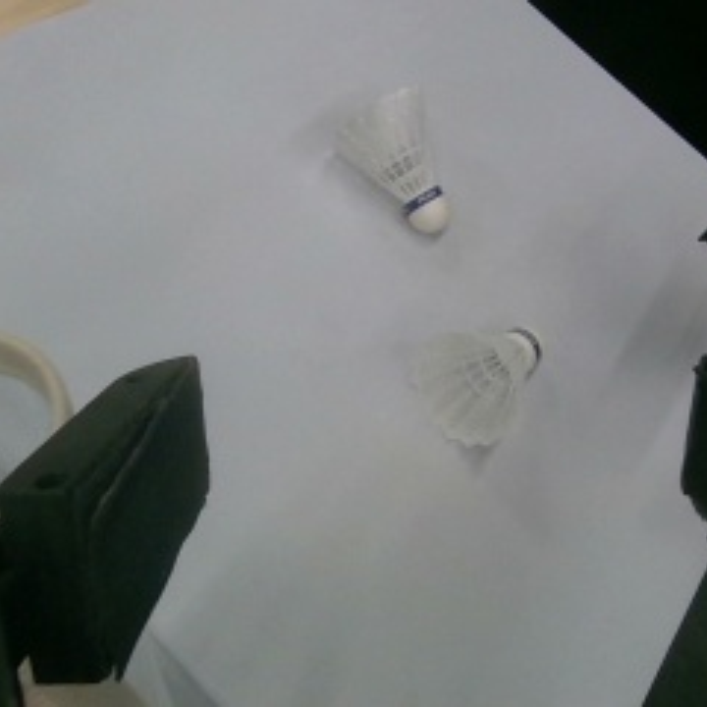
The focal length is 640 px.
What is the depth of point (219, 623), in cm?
27.7
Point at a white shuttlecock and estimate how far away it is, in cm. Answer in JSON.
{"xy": [472, 372], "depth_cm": 36.8}
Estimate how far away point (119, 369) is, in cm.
30.5
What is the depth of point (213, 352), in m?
0.32
